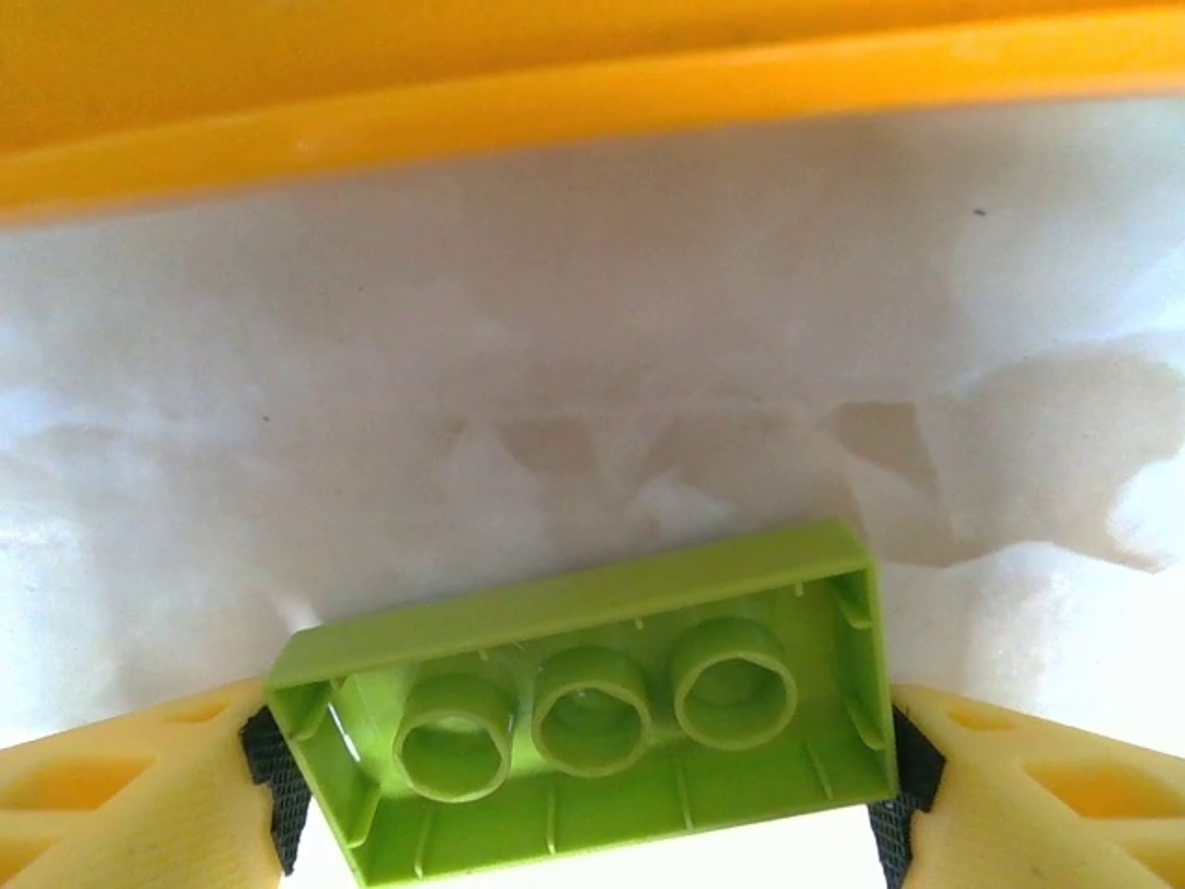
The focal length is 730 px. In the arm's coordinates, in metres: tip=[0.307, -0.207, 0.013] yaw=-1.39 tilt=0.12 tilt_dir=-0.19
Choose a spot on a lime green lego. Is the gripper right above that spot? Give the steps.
Lime green lego: pixel (593, 713)
Where the gripper would land: (586, 716)
Offset right in the image: about 0.000 m
Offset up in the image: about 0.007 m
Image right, in the arm's axes = (cos(yaw), sin(yaw)) = (cos(-1.39), sin(-1.39)) = (0.180, -0.984)
Image up, in the arm's axes = (-sin(yaw), cos(yaw)) = (0.984, 0.180)
Move = offset right * image right + offset up * image up = 0.000 * (0.180, -0.984) + 0.007 * (0.984, 0.180) = (0.007, 0.001) m
Goal = tip + move = (0.307, -0.207) + (0.007, 0.001) = (0.314, -0.206) m
Distance to move = sqrt(0.007^2 + 0.001^2) = 0.007 m
Lined up (within 0.02 m)? 0.007 < 0.02, so yes
